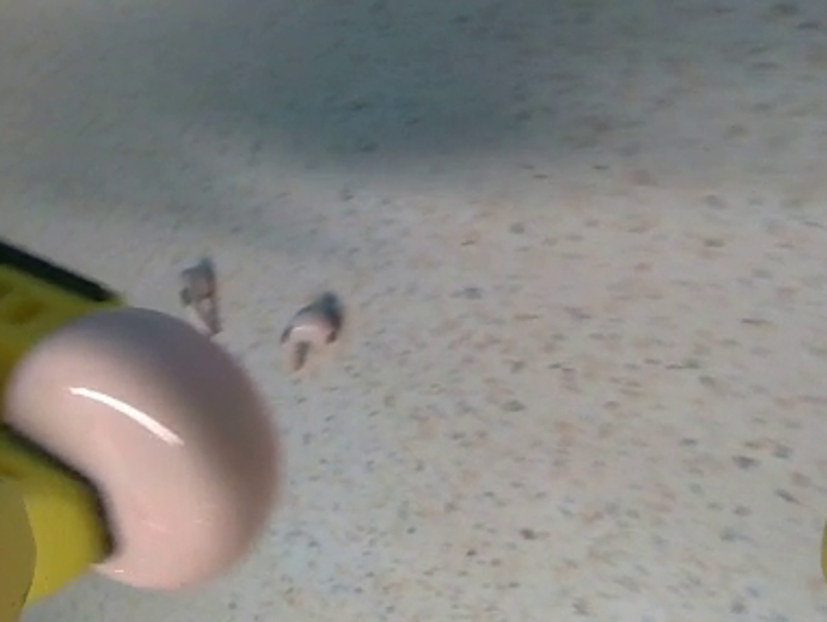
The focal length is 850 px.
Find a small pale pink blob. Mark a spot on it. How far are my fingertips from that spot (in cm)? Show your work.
Where the fingertips would meet: pixel (424, 518), depth ≈ 9.3 cm
Small pale pink blob: pixel (128, 395), depth ≈ 12.6 cm
Ahead = object depth − fingertip depth = 12.6 − 9.3 = 3.3 cm
Right of the fingertips ≈ -4.3 cm
Down from the fingertips ≈ -0.6 cm
Total distance = √(ahead² + right² + down²) = √(3.3² + (-4.3)² + (-0.6)²) = 5.5 cm
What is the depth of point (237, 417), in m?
0.129
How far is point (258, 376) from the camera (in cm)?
34.6
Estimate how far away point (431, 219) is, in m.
0.290
